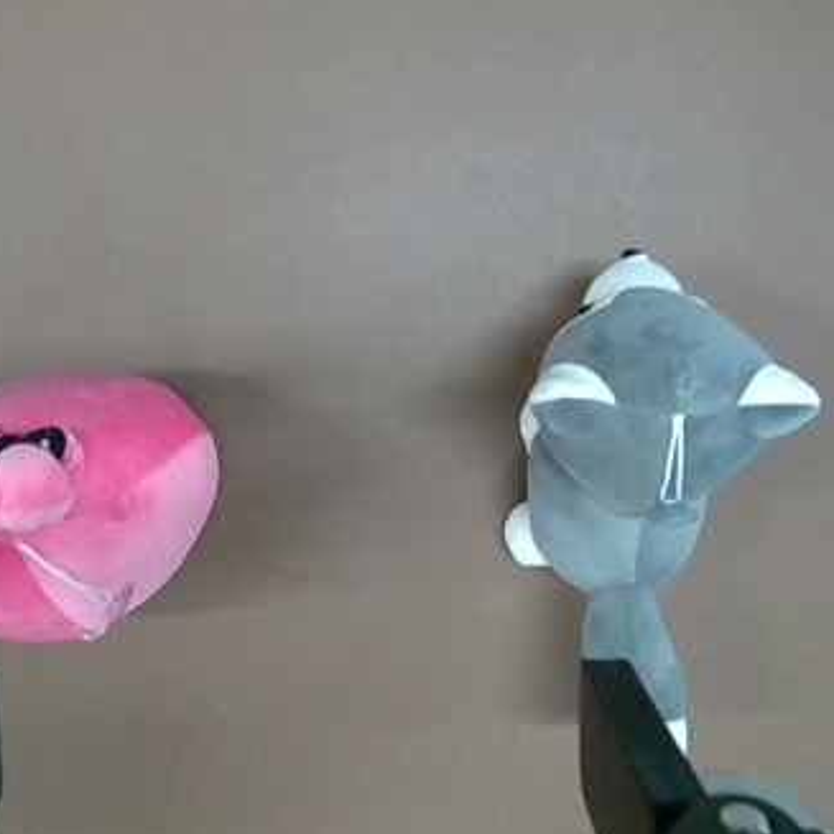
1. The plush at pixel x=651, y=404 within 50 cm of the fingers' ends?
Yes.
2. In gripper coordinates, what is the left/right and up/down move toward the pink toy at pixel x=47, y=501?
12.3 cm left / 5.2 cm down.
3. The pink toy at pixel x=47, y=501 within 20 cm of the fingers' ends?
No.
